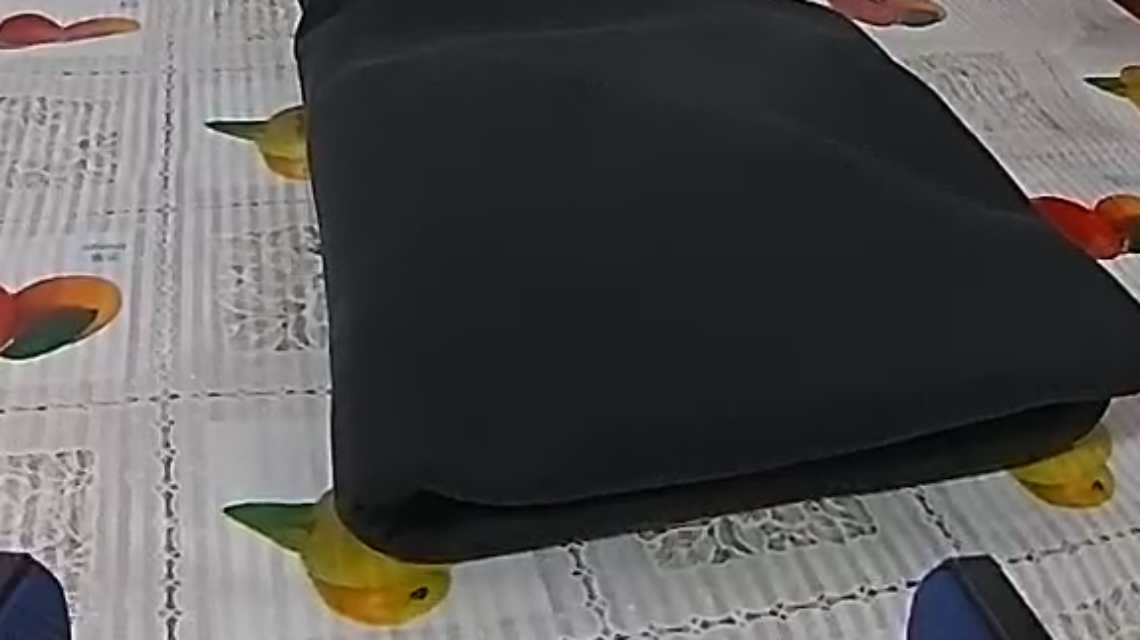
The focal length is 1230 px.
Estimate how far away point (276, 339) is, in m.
0.445
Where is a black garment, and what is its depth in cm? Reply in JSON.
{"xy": [657, 246], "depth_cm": 40.2}
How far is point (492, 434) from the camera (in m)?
0.357
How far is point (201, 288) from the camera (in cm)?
46.7
